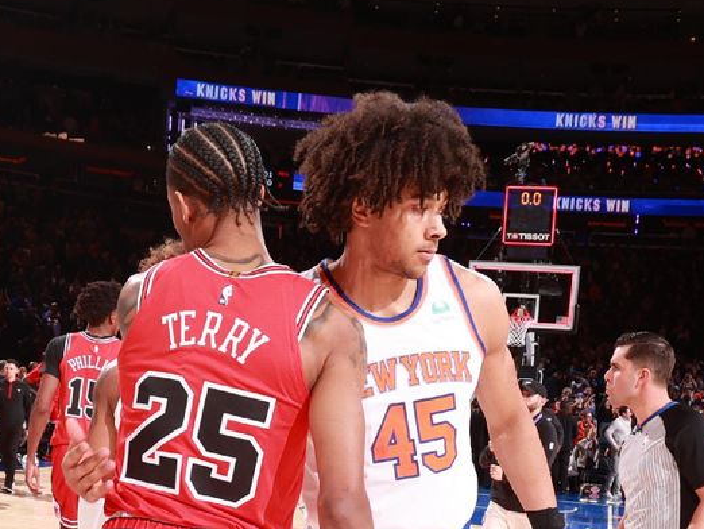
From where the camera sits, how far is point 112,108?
1209 inches

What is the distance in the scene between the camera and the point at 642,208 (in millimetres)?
29792

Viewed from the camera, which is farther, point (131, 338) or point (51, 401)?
point (51, 401)

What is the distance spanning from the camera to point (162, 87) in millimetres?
29304

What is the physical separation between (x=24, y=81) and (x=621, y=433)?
2078 centimetres

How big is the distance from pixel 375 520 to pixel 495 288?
0.88 meters

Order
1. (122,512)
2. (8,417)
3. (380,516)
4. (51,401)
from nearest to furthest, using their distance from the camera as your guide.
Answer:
(122,512) < (380,516) < (51,401) < (8,417)

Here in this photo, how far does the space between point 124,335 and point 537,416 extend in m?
6.32

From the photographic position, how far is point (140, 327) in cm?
235

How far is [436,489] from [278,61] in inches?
1114

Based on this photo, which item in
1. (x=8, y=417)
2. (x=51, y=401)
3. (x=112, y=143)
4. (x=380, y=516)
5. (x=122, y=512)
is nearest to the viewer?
(x=122, y=512)

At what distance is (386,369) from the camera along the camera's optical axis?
10.0 feet

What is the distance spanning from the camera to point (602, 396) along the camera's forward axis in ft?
73.7

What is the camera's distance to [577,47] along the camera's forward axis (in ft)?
99.3

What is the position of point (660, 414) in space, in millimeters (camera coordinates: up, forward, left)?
(-665, 4438, -1362)

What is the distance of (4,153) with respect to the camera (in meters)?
29.2

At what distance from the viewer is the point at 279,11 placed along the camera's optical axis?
29907 millimetres

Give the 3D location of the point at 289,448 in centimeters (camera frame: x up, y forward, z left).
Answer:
(-44, 236, 15)

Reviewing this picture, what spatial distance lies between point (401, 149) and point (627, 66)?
29.2 metres

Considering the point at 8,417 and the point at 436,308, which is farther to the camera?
the point at 8,417

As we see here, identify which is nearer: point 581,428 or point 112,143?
point 581,428

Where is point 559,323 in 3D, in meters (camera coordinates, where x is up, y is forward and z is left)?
(-0.98, 16.83, -3.46)

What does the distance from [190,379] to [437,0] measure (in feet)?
96.9
